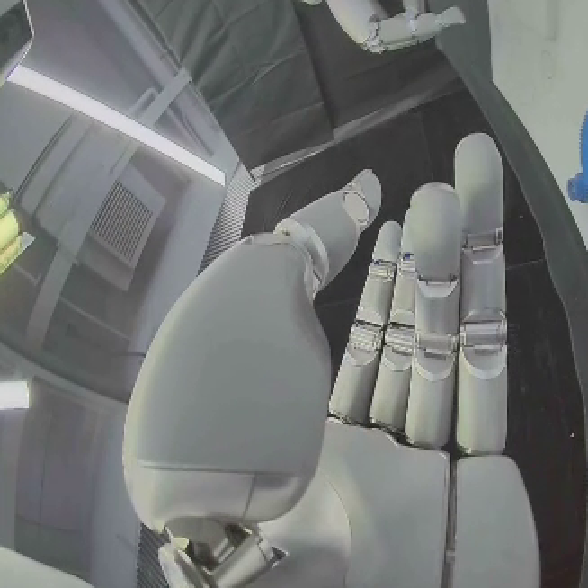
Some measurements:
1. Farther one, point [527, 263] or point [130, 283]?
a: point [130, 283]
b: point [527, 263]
a
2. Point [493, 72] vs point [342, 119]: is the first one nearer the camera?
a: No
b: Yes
b
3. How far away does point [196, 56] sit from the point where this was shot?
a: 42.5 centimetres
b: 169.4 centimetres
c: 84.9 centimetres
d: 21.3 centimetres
c
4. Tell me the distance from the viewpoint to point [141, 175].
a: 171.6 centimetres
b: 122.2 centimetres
a
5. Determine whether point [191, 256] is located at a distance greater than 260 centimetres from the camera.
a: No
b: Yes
a
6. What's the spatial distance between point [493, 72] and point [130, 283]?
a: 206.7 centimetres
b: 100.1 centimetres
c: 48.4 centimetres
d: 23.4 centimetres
a
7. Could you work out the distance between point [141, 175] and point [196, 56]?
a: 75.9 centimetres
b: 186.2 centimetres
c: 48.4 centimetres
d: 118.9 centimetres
d
